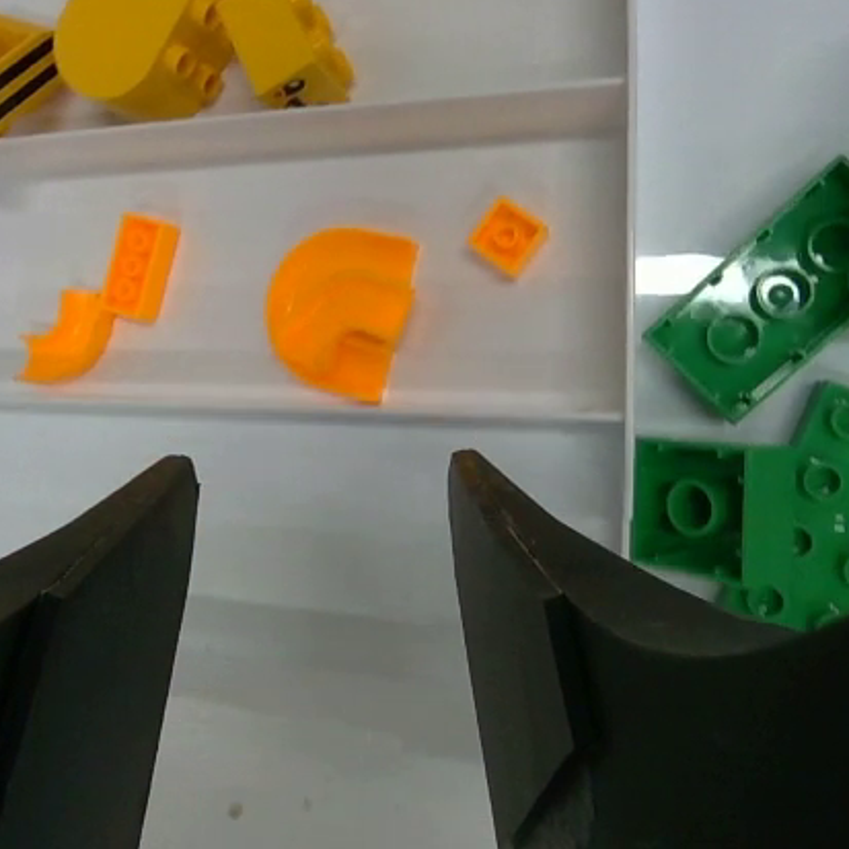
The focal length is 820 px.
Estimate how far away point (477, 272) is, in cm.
23.2
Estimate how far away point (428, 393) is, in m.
0.23
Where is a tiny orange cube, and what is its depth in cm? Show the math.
Location: (506, 237)
Opposite edges: (489, 263), (526, 212)
Size in the image = √((526 - 489)² + (263 - 212)²) = 63 px
Real size ≈ 1.7 cm
Depth = focal length × real size / size in the image = 820 × 1.7 / 63 = 22.1 cm
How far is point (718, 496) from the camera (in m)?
0.19
